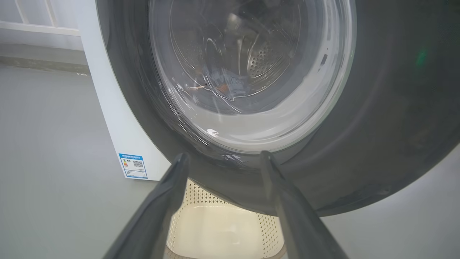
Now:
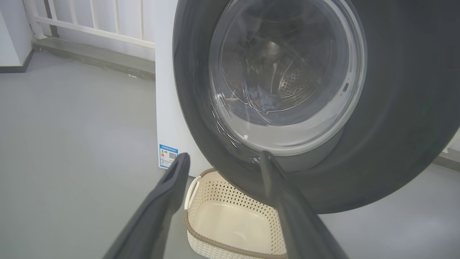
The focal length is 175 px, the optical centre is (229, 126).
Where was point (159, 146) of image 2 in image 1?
[119, 155]
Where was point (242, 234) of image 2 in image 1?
[230, 233]
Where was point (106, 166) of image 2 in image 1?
[61, 188]
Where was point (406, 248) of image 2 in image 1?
[391, 210]
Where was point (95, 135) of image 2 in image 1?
[43, 153]
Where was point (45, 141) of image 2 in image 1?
out of view
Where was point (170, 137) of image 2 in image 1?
[128, 143]
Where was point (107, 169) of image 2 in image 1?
[63, 191]
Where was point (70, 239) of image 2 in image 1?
out of view
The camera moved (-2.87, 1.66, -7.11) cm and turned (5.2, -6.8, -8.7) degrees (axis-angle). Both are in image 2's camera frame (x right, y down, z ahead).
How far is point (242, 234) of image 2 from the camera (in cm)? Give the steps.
Match in image 1: (230, 233)
Lens distortion: small
Without the rotation = (230, 233) rotated by (-5.2, 6.8, 8.7) degrees = (233, 257)
Shift in y = 257 - 234 = 23 px
Pixels from centre = 257 - 126 = 131 px
Depth = (focal length * move down - pixels from centre * move ahead) / shift = (175 * 1.66 - 131 * (-7.11)) / 23 = (290.5 - (-931.41)) / 23 = 1221.91 / 23 = 53.1 cm
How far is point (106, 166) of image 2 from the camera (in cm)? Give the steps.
Match in image 1: (61, 188)
Lens distortion: too large to triangulate
Depth by eye: about 61.6 cm
